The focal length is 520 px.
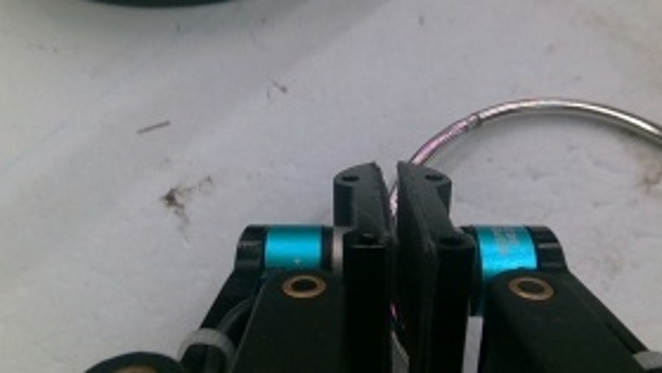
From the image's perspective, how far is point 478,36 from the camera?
0.145 m

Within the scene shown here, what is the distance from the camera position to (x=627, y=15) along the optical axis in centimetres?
14.8

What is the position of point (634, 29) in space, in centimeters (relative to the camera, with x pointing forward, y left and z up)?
(14.5, -8.7, 4.5)

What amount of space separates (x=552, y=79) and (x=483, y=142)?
0.029m

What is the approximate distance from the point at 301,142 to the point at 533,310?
0.078 m

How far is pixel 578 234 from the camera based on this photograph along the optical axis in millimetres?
115

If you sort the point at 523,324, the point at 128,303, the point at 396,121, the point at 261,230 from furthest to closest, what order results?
the point at 396,121, the point at 128,303, the point at 261,230, the point at 523,324

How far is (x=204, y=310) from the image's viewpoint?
110 mm

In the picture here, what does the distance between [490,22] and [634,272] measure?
79mm

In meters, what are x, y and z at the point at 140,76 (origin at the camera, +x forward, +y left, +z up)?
(0.143, 0.052, 0.030)

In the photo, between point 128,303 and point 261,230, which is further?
point 128,303

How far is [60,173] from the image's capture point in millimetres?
128

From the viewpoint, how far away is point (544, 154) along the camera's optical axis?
12.6cm

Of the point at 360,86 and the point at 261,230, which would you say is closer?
the point at 261,230

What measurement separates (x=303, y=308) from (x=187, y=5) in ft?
0.396

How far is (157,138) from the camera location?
0.435 ft

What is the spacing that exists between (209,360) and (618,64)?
13.2cm

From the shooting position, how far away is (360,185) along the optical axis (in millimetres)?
90

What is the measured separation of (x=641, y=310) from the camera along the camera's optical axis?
106 mm

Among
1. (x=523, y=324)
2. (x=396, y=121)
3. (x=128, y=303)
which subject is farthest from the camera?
(x=396, y=121)

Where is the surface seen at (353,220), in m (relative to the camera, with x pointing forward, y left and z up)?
(0.082, -0.004, -0.006)

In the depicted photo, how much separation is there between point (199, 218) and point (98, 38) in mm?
69

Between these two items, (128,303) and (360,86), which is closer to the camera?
(128,303)
